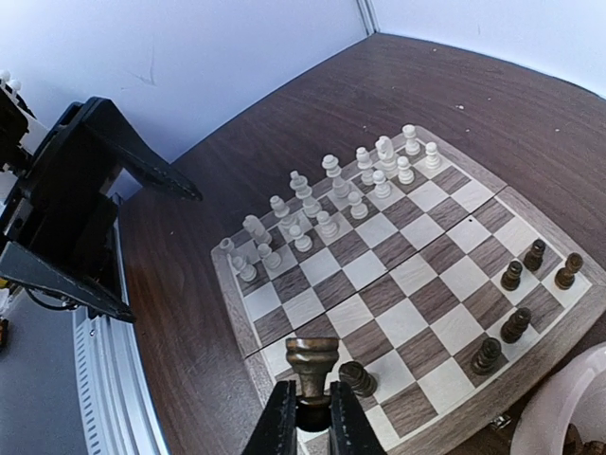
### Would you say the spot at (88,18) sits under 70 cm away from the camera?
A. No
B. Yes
B. Yes

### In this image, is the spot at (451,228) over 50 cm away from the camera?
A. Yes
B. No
B. No

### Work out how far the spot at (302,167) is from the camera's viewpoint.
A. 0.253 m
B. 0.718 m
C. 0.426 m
C. 0.426 m

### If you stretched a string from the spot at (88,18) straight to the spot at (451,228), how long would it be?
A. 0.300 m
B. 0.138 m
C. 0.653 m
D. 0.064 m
C. 0.653 m

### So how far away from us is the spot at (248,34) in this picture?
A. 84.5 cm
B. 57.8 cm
B. 57.8 cm

